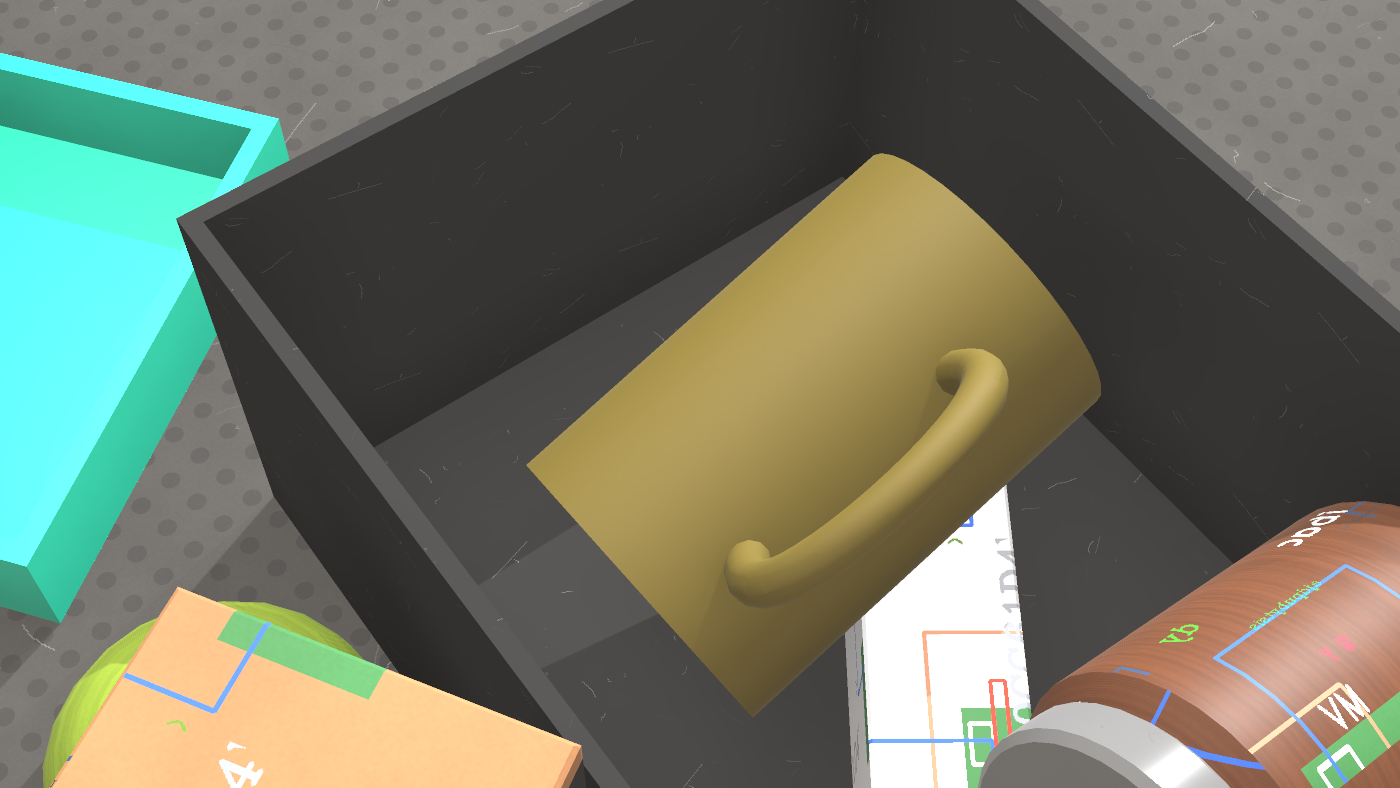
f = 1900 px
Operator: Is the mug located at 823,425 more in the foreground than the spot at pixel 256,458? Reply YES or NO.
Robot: YES.
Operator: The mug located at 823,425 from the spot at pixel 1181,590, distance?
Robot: 14.3 centimeters.
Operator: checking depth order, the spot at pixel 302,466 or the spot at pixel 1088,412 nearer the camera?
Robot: The spot at pixel 302,466.
